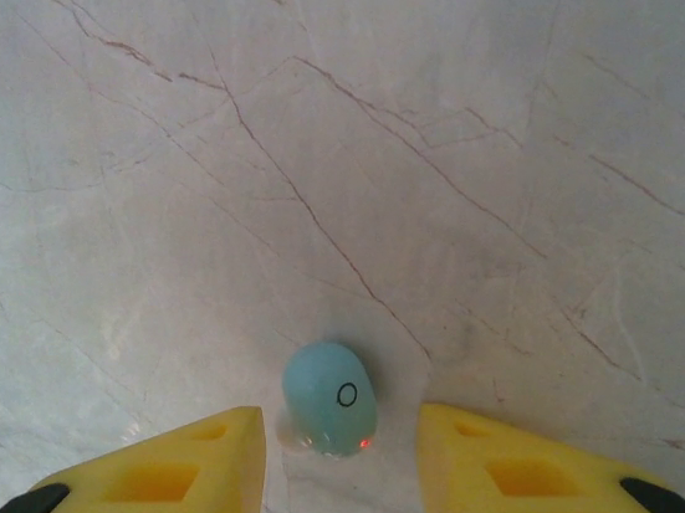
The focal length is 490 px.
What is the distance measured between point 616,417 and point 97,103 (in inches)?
4.34

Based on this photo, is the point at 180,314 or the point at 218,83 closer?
the point at 218,83

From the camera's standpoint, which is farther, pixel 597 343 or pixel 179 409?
pixel 179 409

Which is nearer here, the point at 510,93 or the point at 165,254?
the point at 510,93

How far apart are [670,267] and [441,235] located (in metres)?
0.031

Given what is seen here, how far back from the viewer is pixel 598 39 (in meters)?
0.061

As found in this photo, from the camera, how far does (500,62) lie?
66mm

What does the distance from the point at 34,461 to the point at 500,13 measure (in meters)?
0.193

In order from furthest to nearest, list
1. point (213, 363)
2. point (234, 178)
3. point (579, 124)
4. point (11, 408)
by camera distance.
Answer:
1. point (11, 408)
2. point (213, 363)
3. point (234, 178)
4. point (579, 124)

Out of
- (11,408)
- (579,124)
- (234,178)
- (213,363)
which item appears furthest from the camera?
(11,408)

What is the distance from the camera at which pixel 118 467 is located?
2.66 inches

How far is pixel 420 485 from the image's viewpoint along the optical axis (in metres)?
0.091

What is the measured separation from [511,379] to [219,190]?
62mm

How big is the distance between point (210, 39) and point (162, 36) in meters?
0.010

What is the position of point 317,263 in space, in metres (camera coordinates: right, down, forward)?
(-0.005, 0.001, 0.090)

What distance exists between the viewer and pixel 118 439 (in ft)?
0.455

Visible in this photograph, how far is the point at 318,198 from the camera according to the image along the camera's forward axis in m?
0.084

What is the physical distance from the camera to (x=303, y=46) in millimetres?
76

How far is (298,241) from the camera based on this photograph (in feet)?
0.293

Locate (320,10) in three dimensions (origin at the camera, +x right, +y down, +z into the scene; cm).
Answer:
(-0.3, -3.7, 7.3)

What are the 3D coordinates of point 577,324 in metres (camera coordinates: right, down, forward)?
(0.036, 0.010, 0.075)

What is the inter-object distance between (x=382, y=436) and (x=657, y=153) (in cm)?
6.9

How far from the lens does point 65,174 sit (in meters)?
0.108
